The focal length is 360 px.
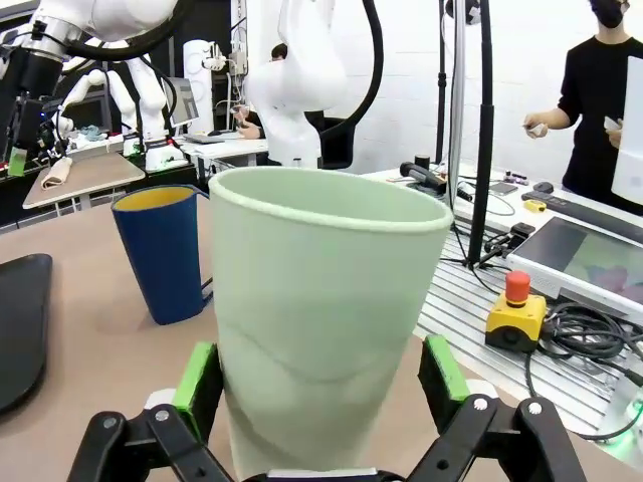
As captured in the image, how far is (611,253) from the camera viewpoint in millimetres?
611

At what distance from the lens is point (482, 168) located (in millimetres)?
541

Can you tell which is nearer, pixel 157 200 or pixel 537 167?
pixel 157 200

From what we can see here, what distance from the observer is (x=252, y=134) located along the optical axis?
7.524 ft

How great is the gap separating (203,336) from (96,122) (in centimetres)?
470.4

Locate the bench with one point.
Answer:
(91, 342)

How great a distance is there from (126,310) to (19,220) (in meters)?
4.672

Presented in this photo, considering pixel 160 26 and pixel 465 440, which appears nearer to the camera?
pixel 465 440

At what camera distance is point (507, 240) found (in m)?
0.736

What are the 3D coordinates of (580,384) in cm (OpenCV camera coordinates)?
(35.7, 18.7, 38.7)

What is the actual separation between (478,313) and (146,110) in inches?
65.79

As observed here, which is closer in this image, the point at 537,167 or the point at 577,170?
the point at 577,170

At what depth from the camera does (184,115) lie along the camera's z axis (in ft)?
8.137

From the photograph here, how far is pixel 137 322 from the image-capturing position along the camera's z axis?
0.320m

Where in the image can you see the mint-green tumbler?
(327, 291)

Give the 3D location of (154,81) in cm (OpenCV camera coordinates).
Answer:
(-80.5, -80.5, 149.9)

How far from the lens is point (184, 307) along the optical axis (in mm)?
322

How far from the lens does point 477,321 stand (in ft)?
1.774

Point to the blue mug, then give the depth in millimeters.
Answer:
(162, 252), 287 millimeters

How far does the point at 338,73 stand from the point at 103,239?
0.506 metres
